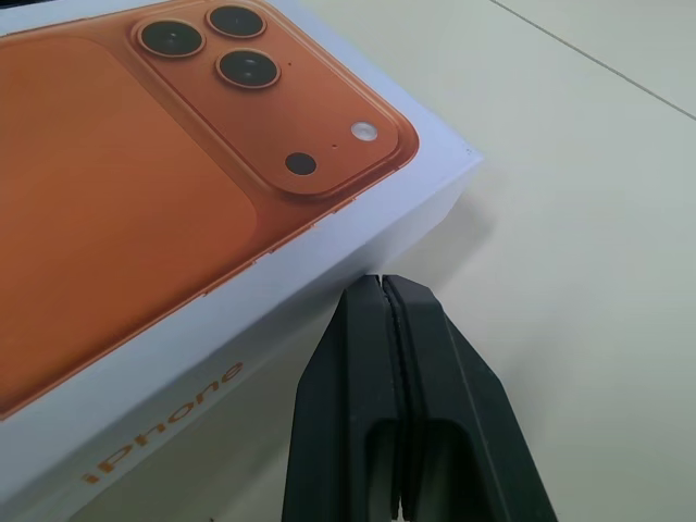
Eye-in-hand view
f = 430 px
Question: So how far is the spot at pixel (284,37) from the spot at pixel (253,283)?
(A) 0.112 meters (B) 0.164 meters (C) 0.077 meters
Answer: (C)

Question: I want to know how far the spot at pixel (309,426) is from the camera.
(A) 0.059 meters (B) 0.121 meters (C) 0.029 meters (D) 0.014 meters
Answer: (A)

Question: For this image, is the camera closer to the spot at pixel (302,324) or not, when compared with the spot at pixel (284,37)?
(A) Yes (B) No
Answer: (A)

